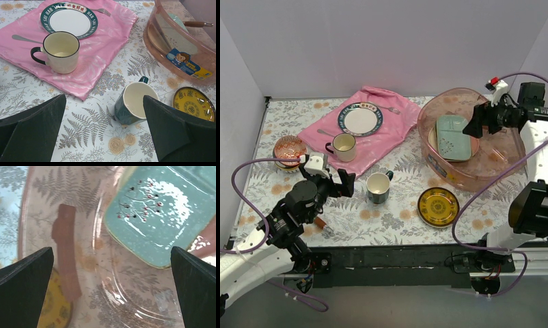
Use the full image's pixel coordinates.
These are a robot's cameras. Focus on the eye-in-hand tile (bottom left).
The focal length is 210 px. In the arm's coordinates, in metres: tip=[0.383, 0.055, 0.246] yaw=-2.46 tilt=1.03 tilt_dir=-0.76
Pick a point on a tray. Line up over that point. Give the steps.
Tray: pixel (184, 189)
Where the gripper would land: (138, 253)
Gap right in the picture ~ 0.071 m
Gap up in the picture ~ 0.098 m
Picture right, in the arm's axes = (cos(yaw), sin(yaw)) = (cos(-2.46), sin(-2.46)) = (-0.777, -0.630)
Picture up, in the arm's axes = (-sin(yaw), cos(yaw)) = (0.630, -0.777)
Move = gap right * picture right + gap up * picture up = 0.071 * (-0.777, -0.630) + 0.098 * (0.630, -0.777) = (0.007, -0.121) m
New position = tip + move = (0.383, 0.055) + (0.007, -0.121) = (0.390, -0.066) m
Length of the move = sqrt(0.007**2 + (-0.121)**2) = 0.121 m
Lined up before the move (within 0.02 m)? 0.121 >= 0.02, so no
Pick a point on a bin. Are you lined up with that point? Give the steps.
Bin: pixel (29, 216)
Where the gripper would land: (138, 253)
Gap right in the picture ~ -0.116 m
Gap up in the picture ~ 0.041 m
Picture right, in the arm's axes = (cos(yaw), sin(yaw)) = (cos(-2.46), sin(-2.46)) = (-0.777, -0.630)
Picture up, in the arm's axes = (-sin(yaw), cos(yaw)) = (0.630, -0.777)
Move = gap right * picture right + gap up * picture up = -0.116 * (-0.777, -0.630) + 0.041 * (0.630, -0.777) = (0.116, 0.041) m
New position = tip + move = (0.383, 0.055) + (0.116, 0.041) = (0.499, 0.096) m
Length of the move = sqrt(0.116**2 + 0.041**2) = 0.123 m
Lined up (within 0.02 m)? 0.123 >= 0.02, so no
